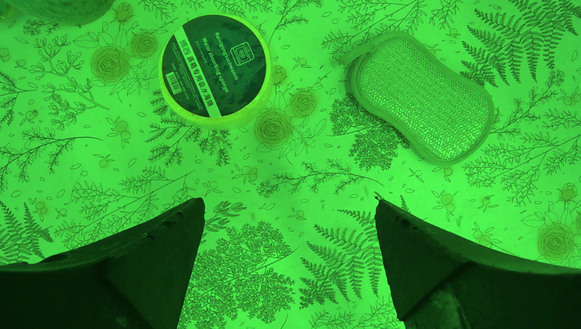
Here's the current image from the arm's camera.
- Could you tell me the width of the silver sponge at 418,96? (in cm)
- 8.2cm
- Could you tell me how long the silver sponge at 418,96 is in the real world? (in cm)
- 15.9cm
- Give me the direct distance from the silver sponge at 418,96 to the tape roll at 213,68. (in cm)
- 20.1cm
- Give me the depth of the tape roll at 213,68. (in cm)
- 26.9cm
